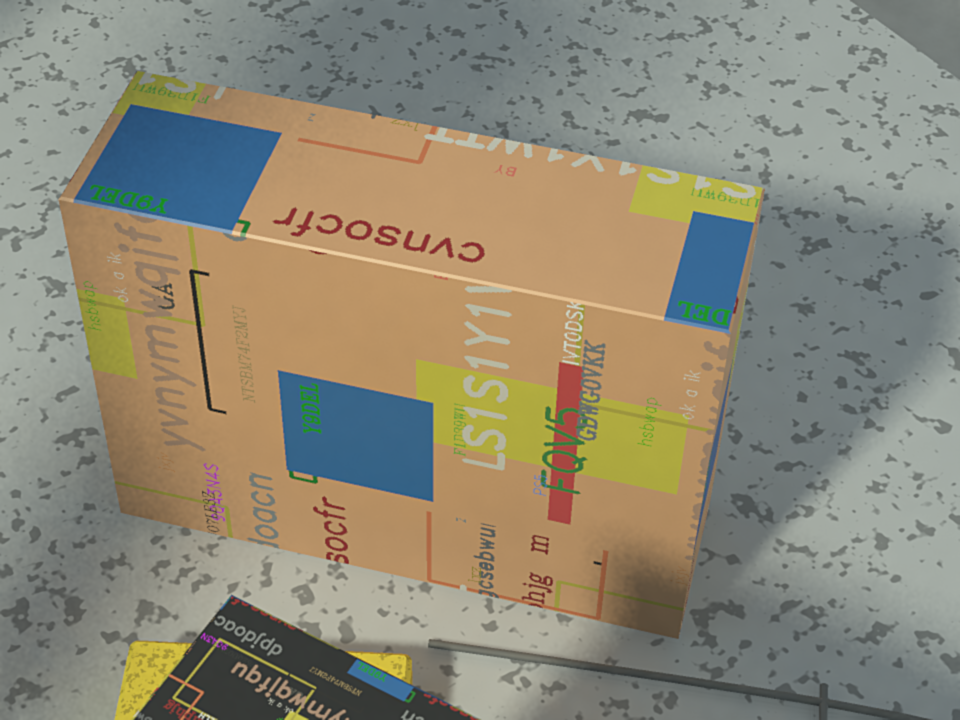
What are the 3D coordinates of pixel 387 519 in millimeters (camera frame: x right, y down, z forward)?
(-34, 58, 688)

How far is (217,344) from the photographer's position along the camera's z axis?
2.100ft

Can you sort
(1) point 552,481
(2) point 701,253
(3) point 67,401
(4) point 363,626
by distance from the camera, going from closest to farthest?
(2) point 701,253, (1) point 552,481, (4) point 363,626, (3) point 67,401

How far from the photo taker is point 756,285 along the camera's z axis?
820mm

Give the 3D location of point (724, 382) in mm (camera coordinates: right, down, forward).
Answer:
(79, 7, 611)

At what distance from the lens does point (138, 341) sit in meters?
0.650

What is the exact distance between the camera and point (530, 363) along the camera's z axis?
23.88 inches

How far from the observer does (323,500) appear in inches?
27.14

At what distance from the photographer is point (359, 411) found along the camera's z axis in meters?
0.647

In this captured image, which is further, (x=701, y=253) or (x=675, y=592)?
(x=675, y=592)

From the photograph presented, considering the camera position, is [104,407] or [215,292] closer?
[215,292]

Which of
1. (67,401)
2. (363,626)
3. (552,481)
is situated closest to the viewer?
(552,481)

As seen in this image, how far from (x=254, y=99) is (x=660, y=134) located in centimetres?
29.3

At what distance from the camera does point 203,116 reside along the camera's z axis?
63.5 centimetres

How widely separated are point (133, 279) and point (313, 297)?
64 mm

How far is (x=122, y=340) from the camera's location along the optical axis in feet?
2.139

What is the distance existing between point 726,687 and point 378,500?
0.465 ft

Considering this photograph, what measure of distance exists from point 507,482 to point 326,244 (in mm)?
114

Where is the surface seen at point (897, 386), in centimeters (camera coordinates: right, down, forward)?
(17.3, 1.1, 78.2)

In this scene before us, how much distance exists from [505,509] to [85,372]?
8.31 inches

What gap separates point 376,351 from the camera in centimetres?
62.2

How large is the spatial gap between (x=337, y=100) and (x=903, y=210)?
26.8 cm

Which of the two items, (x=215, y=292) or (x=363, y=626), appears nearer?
(x=215, y=292)
